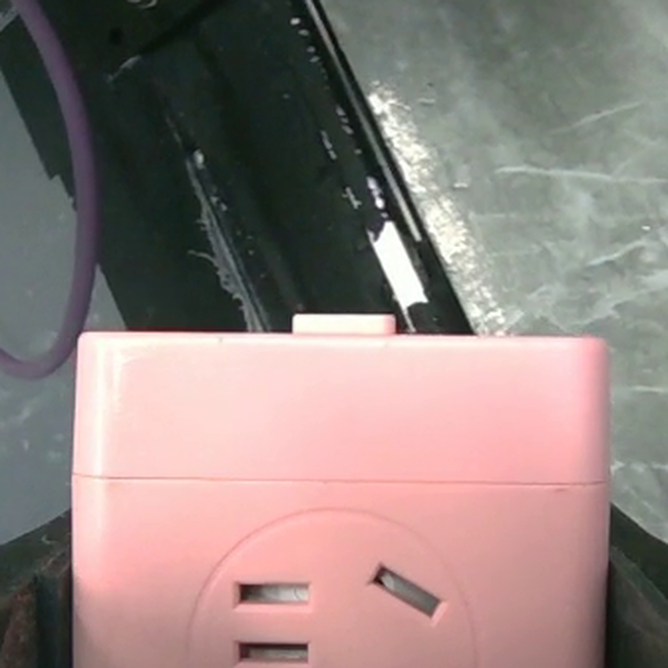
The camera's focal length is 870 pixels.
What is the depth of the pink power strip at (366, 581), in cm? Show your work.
Physical span: about 5.7 cm
Edges: (74, 581), (605, 581)
Span in the image = 605 - 74 = 531 px
Distance from the camera = focal length * physical span / span in the image = 870 * 5.7 / 531 = 9.3 cm
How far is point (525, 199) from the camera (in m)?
0.278
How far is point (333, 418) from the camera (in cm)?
9.0
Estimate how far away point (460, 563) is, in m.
0.090
